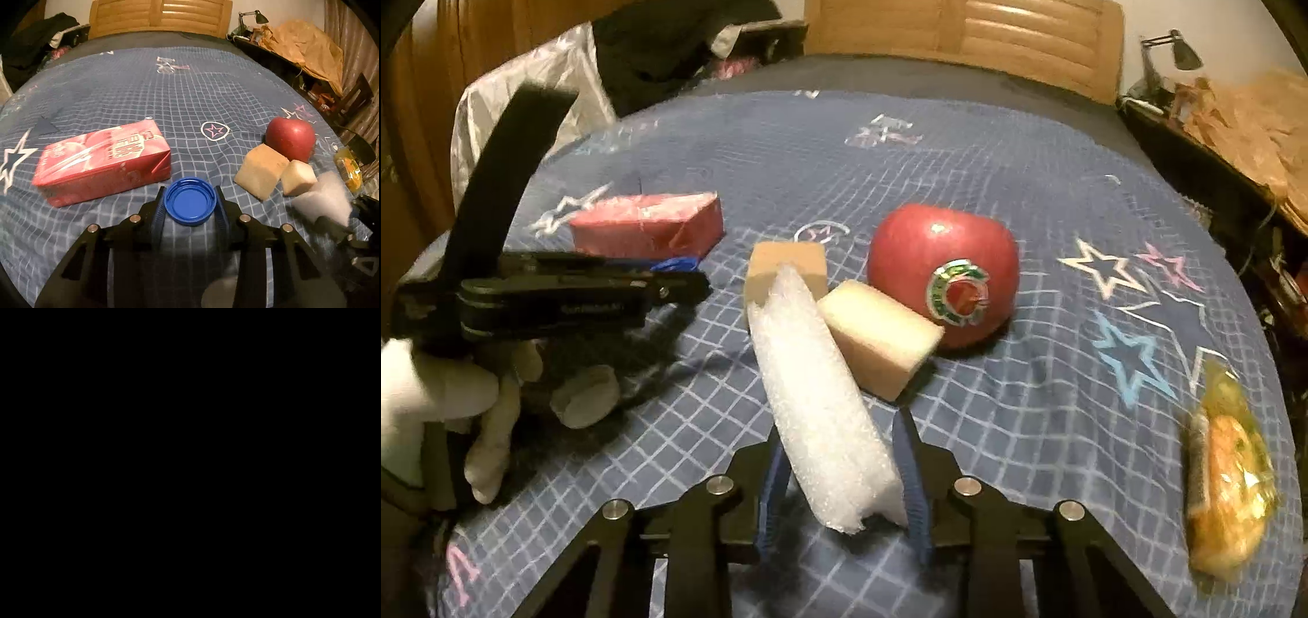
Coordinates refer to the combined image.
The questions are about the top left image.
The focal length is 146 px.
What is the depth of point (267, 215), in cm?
12.2
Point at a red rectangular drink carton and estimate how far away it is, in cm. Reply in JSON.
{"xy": [104, 161], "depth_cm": 9.7}
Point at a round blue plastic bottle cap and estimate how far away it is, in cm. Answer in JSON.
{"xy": [190, 200], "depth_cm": 11.5}
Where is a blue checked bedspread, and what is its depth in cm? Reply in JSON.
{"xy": [142, 95], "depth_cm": 22.9}
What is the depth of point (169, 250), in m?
0.093
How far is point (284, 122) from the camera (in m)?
0.149
